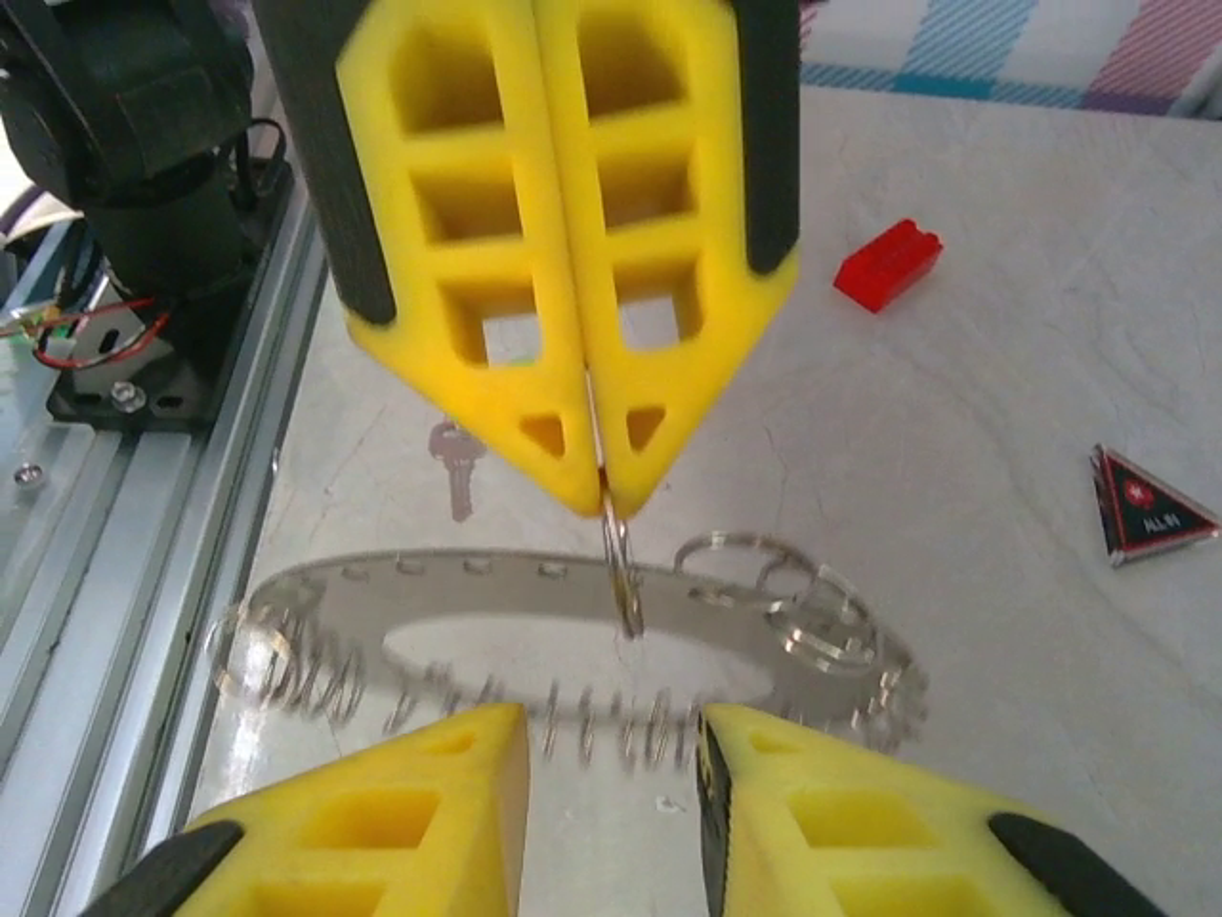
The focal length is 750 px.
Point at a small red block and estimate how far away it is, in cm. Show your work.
Location: (888, 264)
Endpoints: (869, 241), (908, 288)
Size in the image = sqrt((908 - 869)^2 + (288 - 241)^2) = 61 px
True size: about 3.6 cm
Distance = focal length * true size / size in the image = 750 * 3.6 / 61 = 44.3 cm
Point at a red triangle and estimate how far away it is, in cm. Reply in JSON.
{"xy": [1146, 505], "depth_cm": 36.0}
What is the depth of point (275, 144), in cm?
45.0
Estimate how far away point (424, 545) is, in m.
0.317
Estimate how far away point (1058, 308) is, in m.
0.451
